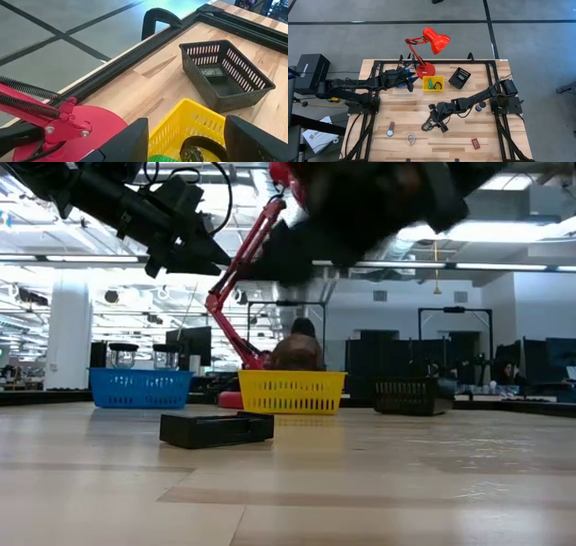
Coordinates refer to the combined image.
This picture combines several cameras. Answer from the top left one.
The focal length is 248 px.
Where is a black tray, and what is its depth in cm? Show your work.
Position in the image: (227, 74)
Edges: (189, 43), (251, 105)
Span in the image = sqrt((251 - 189)^2 + (105 - 43)^2) = 88 px
Actual span: about 16.6 cm
Depth = focal length * actual span / span in the image = 248 * 16.6 / 88 = 46.8 cm
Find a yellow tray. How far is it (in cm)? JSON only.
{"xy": [189, 131], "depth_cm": 36.3}
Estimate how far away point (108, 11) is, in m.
2.58
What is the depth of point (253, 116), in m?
0.42
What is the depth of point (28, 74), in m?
1.70
